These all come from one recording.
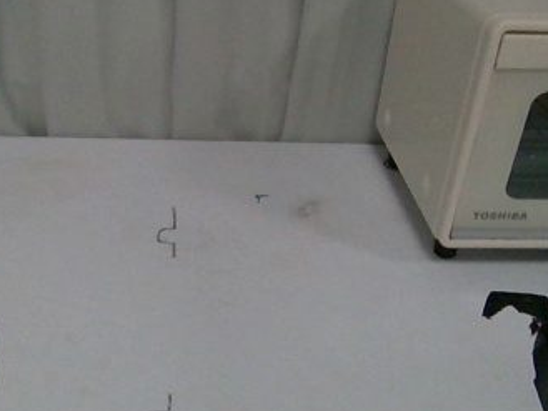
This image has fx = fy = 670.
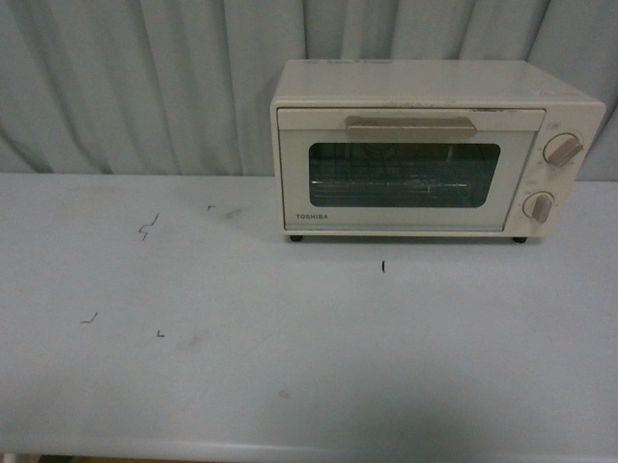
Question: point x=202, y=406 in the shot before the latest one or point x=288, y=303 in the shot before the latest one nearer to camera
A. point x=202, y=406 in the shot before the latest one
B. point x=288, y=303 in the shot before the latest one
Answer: A

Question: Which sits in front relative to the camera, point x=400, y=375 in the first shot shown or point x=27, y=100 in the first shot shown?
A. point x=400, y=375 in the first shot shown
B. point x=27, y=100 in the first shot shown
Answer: A

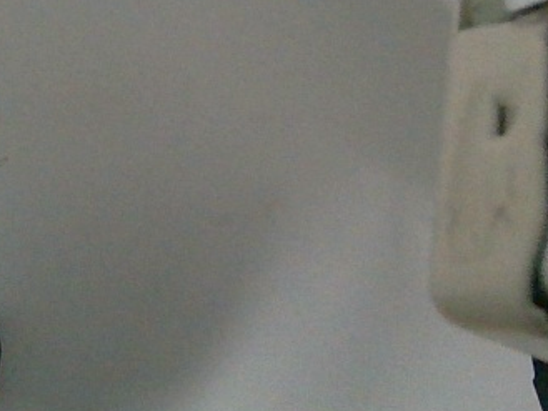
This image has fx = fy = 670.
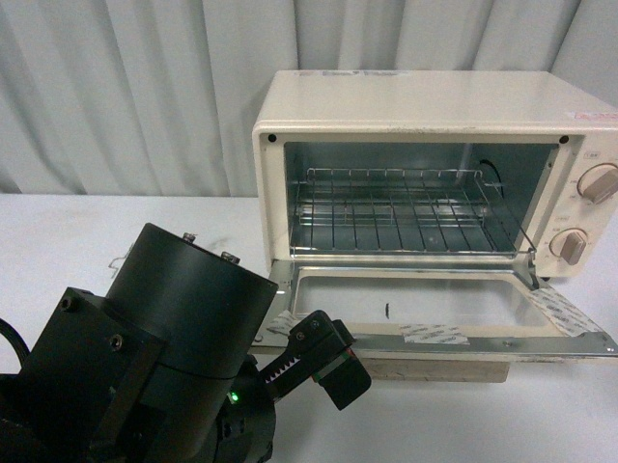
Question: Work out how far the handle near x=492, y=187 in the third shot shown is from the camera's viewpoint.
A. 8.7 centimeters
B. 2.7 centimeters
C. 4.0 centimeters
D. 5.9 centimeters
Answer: D

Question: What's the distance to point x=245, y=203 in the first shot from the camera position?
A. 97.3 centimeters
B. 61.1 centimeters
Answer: B

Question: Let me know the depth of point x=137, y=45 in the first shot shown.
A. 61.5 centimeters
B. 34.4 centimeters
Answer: A

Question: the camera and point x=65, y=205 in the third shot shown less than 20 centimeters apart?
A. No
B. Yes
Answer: B

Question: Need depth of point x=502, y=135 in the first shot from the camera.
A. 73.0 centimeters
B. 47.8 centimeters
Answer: B

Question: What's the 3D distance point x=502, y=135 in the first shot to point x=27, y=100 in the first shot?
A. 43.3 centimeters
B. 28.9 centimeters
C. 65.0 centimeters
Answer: A

